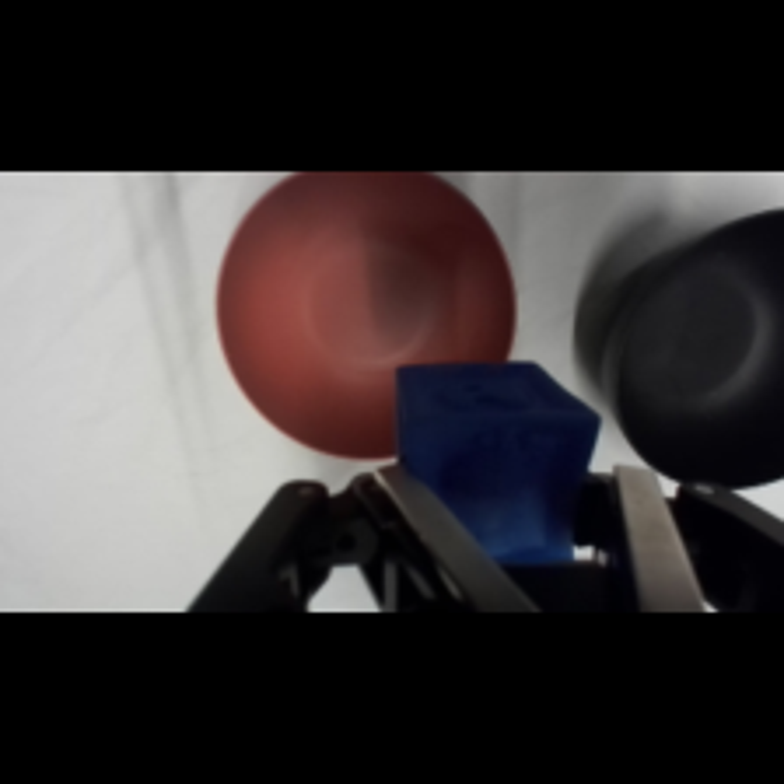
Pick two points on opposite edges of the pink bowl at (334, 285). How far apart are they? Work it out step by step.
Real span ≈ 17.0 cm
Edge pixels: (246, 395), (470, 205)
Span in the image = √((470 - 246)² + (395 - 205)²) = 294 px
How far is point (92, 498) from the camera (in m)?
0.345
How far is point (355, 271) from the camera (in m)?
0.290
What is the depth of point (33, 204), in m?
0.277
